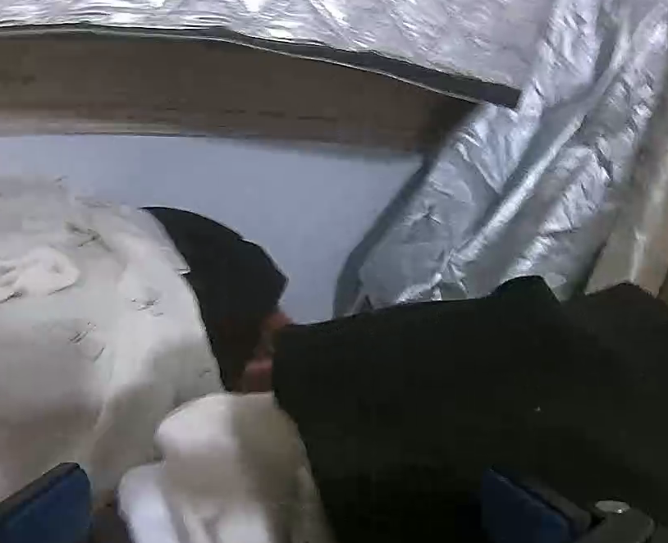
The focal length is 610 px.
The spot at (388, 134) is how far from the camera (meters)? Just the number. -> 0.867
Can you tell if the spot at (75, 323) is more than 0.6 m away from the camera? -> No
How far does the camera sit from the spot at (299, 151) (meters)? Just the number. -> 0.803
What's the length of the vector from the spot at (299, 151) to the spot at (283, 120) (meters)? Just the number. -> 0.053
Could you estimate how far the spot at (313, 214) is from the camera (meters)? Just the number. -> 0.865
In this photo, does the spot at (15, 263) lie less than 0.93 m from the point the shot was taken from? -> Yes
